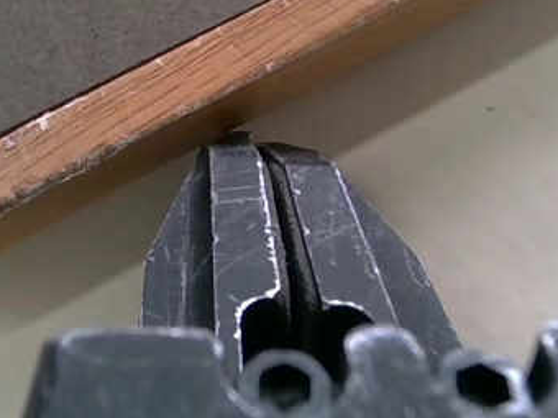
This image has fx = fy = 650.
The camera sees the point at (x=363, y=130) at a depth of 0.119 m.
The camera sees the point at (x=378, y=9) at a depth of 0.093 m.
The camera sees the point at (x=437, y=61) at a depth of 0.122 m.
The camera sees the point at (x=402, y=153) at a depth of 0.119 m.
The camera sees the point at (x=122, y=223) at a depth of 0.116 m.
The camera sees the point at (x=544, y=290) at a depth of 0.112 m.
